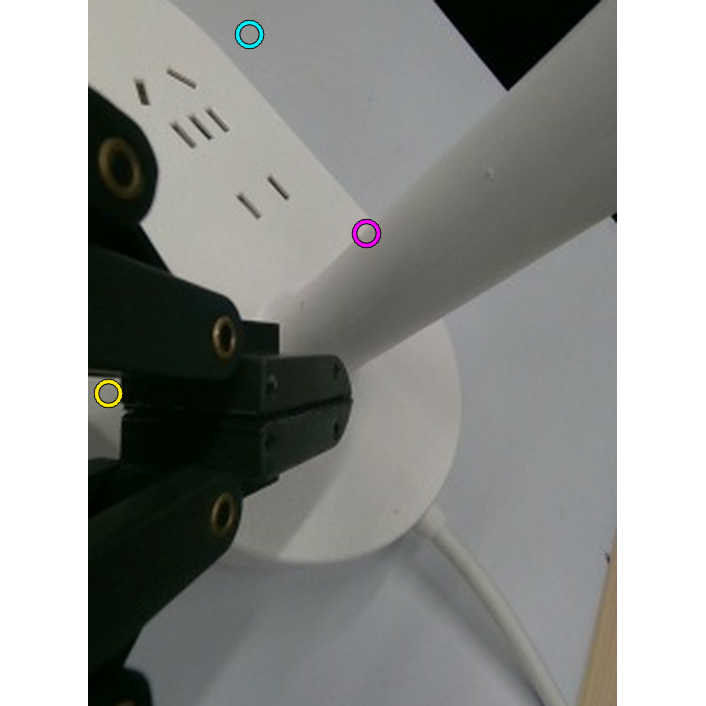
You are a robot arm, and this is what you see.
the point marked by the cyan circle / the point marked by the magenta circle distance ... 16.0 centimeters
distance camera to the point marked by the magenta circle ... 9.9 centimeters
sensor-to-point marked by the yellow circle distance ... 8.8 centimeters
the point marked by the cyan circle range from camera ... 20.8 centimeters
